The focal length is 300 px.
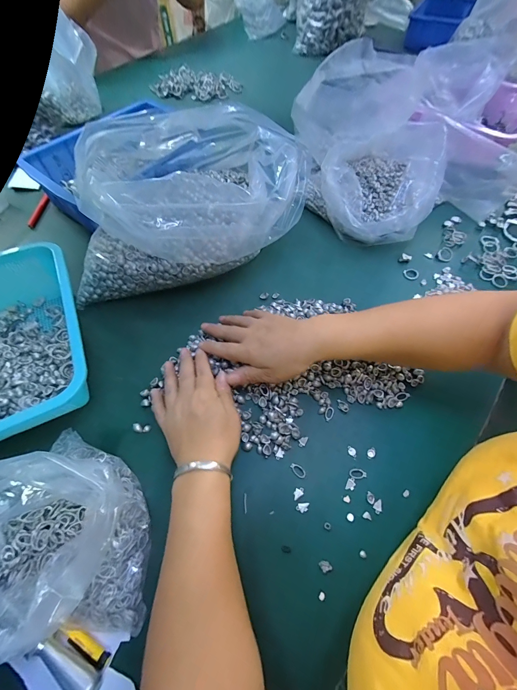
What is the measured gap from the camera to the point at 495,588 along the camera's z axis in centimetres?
16.5

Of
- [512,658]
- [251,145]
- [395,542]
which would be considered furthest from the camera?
[251,145]

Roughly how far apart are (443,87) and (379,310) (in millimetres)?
539

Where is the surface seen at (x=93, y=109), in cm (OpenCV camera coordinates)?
(-40.9, -58.4, 73.6)

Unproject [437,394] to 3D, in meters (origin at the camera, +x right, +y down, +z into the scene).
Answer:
(0.222, 0.062, 0.367)

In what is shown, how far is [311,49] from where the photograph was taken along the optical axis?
0.90 m

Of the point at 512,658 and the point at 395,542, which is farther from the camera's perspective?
the point at 395,542

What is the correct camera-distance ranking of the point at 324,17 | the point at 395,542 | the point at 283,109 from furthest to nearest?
the point at 283,109 > the point at 324,17 > the point at 395,542

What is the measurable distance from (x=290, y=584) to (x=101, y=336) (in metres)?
0.38

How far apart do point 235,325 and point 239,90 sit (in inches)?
30.60

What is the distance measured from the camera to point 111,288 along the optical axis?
43.3 centimetres

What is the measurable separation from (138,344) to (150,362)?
36 millimetres

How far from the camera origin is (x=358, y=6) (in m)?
0.82

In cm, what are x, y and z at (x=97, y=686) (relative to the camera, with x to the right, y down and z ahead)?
(-12.8, 27.2, 23.6)

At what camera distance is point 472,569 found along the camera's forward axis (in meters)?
0.18

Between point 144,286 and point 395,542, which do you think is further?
point 144,286

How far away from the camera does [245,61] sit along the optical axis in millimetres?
1044

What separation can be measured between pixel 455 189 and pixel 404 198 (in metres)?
0.14

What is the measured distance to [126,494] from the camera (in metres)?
0.30

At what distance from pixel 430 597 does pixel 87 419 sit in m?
0.36

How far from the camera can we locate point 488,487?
0.685 feet

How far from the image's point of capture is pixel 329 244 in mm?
507
